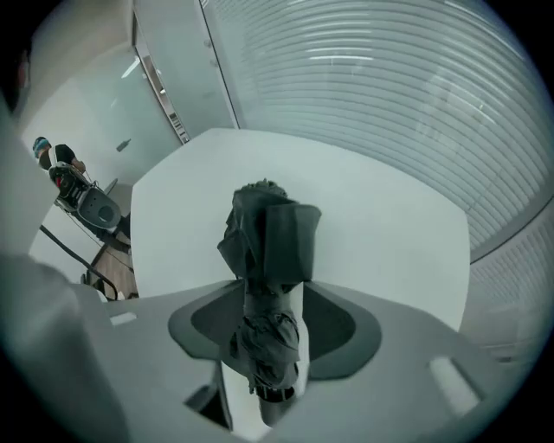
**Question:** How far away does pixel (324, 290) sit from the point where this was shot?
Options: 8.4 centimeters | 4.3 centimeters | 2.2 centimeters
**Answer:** 8.4 centimeters

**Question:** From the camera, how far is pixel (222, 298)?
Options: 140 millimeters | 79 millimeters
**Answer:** 79 millimeters

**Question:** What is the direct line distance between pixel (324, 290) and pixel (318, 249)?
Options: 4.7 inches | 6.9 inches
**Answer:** 4.7 inches

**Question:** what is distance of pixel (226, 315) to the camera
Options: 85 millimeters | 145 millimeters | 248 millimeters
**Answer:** 85 millimeters

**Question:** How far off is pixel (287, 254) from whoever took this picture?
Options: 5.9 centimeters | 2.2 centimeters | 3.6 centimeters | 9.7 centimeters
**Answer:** 9.7 centimeters

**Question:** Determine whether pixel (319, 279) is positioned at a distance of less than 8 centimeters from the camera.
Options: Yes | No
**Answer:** No

